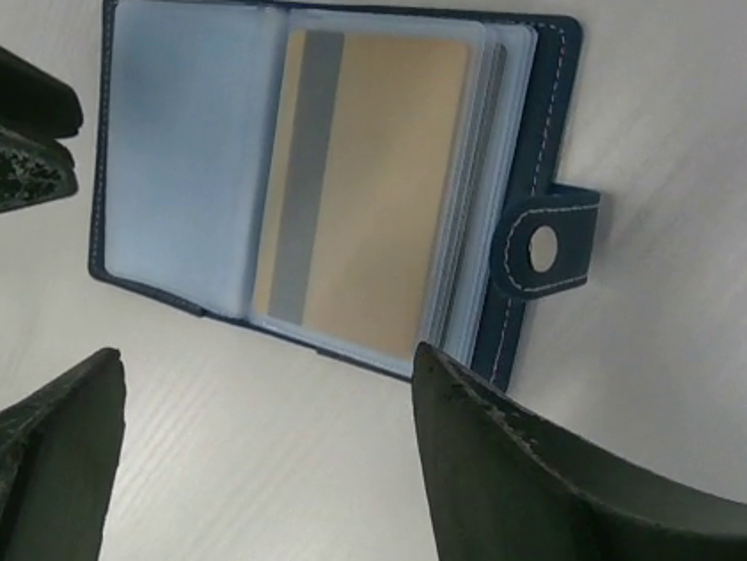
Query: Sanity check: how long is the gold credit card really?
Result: roughly 0.086 metres
